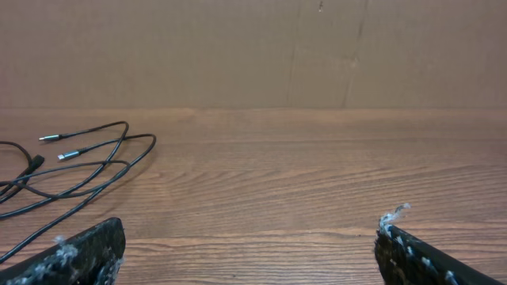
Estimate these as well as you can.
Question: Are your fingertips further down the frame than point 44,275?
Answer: No

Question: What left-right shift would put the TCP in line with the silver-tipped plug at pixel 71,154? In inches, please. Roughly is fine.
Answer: Left: 12 in

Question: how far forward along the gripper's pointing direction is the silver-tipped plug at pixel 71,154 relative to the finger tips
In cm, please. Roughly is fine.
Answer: 30 cm

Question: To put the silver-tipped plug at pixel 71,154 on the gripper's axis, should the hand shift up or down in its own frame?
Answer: Down

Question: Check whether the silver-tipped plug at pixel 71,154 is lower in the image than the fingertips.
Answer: No

